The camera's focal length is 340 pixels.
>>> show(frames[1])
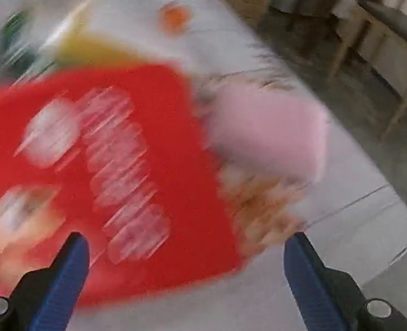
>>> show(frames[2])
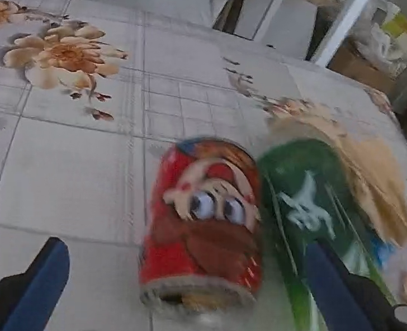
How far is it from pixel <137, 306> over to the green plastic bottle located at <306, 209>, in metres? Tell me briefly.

Roughly 0.115 m in a straight line.

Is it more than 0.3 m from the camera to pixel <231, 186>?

No

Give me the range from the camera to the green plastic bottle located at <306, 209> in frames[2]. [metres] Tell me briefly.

The depth is 0.204 m.

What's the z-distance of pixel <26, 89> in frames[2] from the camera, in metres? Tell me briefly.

Close to 0.261 m.

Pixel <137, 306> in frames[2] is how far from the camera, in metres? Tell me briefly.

That's 0.183 m.

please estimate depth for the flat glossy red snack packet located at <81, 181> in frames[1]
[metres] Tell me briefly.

0.168 m, roughly.

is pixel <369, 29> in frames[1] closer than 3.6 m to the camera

Yes

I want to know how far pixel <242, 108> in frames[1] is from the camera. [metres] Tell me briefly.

Looks like 0.288 m.

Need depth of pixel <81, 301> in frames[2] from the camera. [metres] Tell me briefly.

0.171 m or so.

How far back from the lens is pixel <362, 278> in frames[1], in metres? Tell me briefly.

Its depth is about 0.236 m.

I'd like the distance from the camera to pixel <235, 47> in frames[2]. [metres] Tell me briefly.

Depth: 0.449 m.

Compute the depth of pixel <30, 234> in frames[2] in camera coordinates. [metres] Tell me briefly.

Estimated at 0.183 m.

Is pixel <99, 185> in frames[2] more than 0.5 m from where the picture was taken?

No

